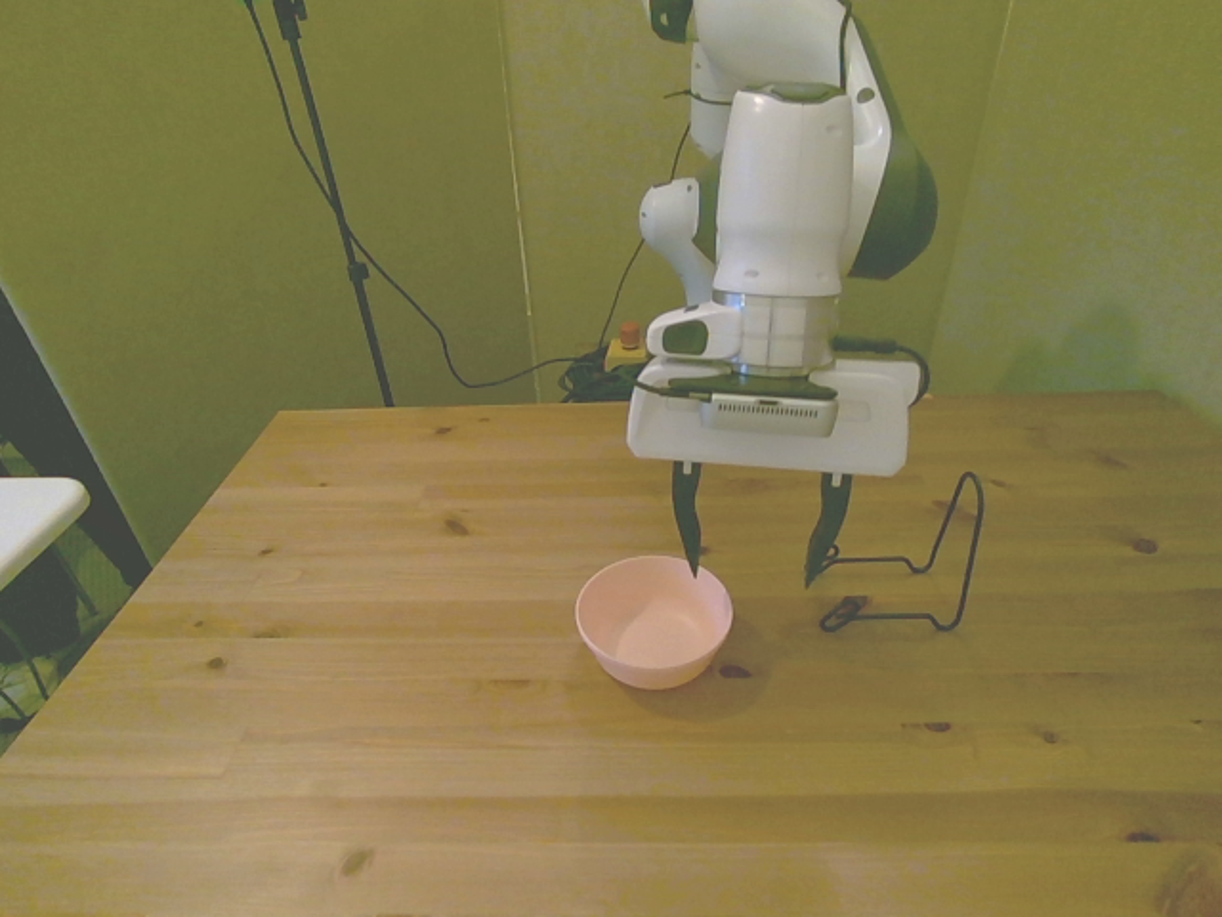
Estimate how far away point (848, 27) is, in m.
0.62
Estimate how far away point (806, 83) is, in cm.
65.1
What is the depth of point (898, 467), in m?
0.52
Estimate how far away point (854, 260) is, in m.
0.56
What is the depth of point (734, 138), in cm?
47.3
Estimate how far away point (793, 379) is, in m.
0.51
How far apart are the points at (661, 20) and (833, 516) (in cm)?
57.6
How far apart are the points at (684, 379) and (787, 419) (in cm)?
7.8
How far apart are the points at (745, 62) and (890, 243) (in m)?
0.24
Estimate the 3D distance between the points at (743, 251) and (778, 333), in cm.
5.7
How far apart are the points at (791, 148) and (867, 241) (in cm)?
12.6
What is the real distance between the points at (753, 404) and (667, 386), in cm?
6.2
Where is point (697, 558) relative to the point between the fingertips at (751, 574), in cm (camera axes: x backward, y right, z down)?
0.7, -4.3, -1.3
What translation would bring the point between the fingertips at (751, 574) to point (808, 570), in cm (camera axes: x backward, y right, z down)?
2.3, 3.9, -0.6
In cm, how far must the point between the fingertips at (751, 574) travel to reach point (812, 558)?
5.1
